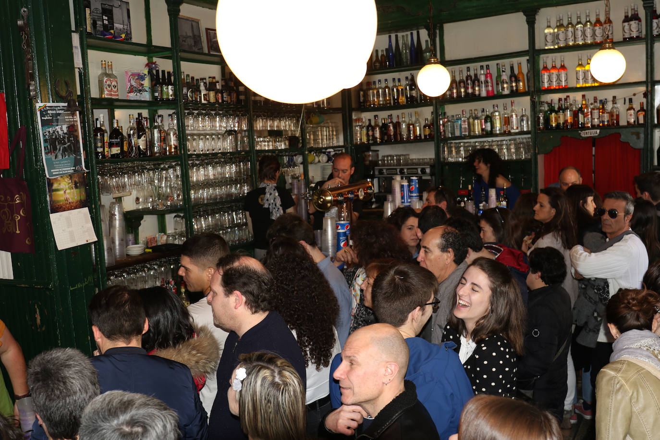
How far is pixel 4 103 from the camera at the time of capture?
3.94 metres

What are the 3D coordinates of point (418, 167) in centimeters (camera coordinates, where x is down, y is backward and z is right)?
(-70, -783, 118)

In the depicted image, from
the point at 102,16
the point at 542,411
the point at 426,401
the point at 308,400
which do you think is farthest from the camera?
the point at 102,16

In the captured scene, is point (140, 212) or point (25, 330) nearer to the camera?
point (25, 330)

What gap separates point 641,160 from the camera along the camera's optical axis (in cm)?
680

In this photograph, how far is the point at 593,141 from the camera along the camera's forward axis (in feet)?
23.3

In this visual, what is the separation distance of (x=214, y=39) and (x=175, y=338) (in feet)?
14.6

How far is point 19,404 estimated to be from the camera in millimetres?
2490

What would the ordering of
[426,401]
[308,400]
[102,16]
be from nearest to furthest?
[426,401], [308,400], [102,16]

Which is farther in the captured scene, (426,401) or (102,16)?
(102,16)

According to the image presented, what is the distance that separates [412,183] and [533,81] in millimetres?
2643

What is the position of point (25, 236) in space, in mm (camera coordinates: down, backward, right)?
(110, -4016, -2080)

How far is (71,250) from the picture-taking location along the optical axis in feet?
13.3

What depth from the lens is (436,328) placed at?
3178 mm

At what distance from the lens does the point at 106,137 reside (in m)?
4.98

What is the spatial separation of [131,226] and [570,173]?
4441mm

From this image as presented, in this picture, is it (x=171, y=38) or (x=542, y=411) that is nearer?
(x=542, y=411)

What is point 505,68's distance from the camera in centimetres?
745

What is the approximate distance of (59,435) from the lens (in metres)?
1.79

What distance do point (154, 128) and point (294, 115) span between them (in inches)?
86.1

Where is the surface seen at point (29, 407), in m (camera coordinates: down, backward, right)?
(0.79, -2.48, -1.27)

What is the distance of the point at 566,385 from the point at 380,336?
197cm

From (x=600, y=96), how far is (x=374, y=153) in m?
2.93
